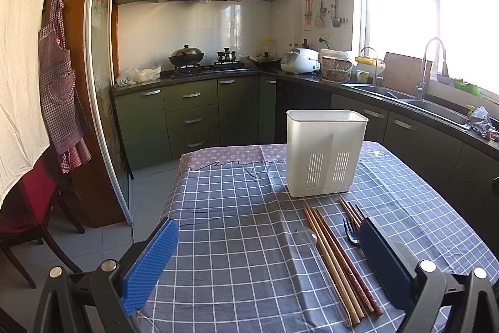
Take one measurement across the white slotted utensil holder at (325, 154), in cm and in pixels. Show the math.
Physical span ~ 16.6 cm
Edges: (326, 194), (327, 110)
Span in the image = sqrt((327 - 326)**2 + (194 - 110)**2) = 84 px
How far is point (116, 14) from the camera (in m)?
1.321
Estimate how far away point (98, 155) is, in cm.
96.1
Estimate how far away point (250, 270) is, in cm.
27.3
